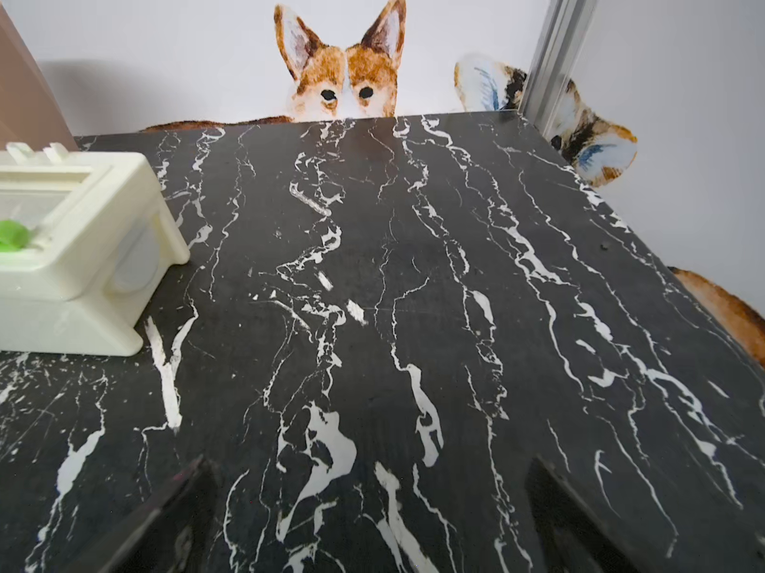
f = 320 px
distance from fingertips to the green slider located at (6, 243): 17 centimeters
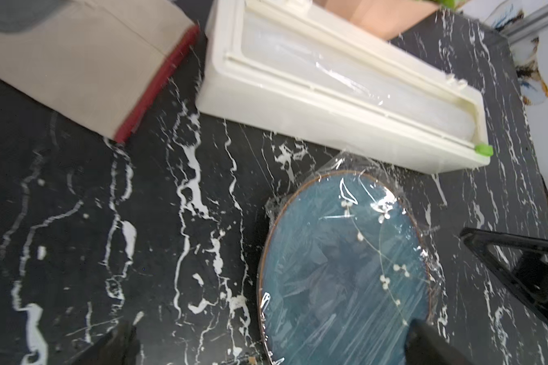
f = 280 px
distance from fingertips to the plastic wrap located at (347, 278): 20 centimeters
